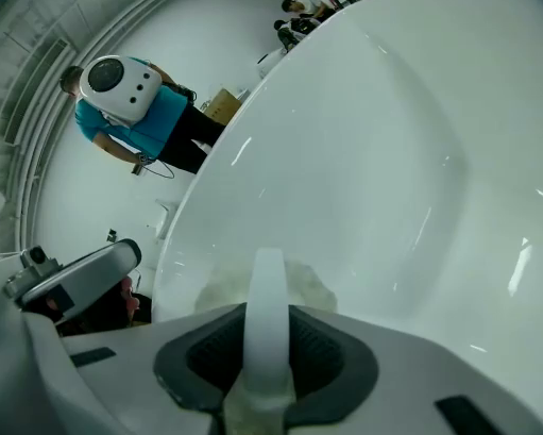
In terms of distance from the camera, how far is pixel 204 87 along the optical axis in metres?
1.829

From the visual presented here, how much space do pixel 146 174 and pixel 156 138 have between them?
4.526 ft

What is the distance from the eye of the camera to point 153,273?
6.649 ft

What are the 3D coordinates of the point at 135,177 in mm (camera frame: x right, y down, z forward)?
(-1838, -565, 1790)

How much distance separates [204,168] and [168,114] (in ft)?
3.359

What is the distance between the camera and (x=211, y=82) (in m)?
1.846

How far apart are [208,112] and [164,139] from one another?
0.798 metres

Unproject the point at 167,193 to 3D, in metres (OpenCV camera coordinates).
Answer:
(-1.491, -0.361, 2.079)

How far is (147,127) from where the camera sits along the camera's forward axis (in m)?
0.799

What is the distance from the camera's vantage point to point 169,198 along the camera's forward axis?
6.928ft

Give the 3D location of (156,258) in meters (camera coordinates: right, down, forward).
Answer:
(-1.846, 0.648, 2.227)

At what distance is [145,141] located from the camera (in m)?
0.844

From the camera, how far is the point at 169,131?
0.892 m

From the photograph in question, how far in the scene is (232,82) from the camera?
1.976m

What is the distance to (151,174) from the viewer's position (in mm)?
1896
